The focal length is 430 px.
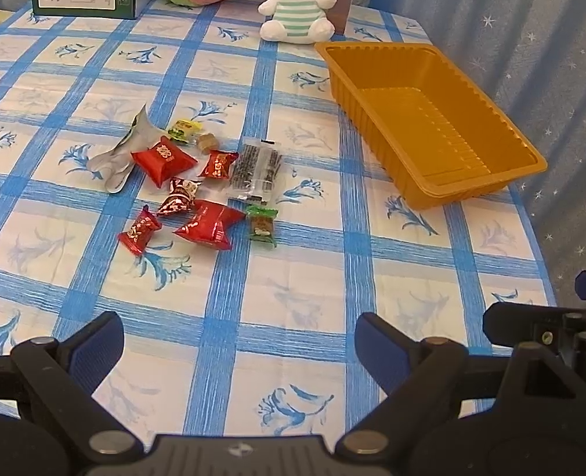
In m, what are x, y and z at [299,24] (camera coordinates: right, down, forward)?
(0.017, -0.327, 0.609)

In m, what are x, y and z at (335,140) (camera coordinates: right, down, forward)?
(0.053, -0.118, 0.515)

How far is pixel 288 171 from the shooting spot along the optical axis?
466 millimetres

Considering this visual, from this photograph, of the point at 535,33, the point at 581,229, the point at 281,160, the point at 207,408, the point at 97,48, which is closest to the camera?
the point at 207,408

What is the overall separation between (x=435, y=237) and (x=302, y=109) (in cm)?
23.5

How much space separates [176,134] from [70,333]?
0.250m

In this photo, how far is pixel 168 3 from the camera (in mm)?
682

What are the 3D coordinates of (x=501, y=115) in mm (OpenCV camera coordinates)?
(281, -157, 513)

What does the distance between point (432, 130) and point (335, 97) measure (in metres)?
0.142

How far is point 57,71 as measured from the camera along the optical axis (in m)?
0.504

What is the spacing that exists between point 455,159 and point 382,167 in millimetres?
115

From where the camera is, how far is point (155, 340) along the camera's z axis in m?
0.319

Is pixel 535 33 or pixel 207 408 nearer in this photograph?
pixel 207 408

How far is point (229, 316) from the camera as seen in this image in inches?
13.64

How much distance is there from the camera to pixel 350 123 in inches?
21.35

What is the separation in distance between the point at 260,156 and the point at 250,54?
0.251 metres

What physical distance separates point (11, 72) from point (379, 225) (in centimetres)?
53.6

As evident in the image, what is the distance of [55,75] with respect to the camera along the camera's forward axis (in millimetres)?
497

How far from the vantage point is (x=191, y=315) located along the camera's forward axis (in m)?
0.340

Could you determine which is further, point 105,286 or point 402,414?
point 105,286

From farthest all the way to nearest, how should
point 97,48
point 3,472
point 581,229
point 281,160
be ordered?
point 581,229
point 97,48
point 281,160
point 3,472

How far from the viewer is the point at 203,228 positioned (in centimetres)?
35.9

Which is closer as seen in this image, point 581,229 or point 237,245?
point 237,245
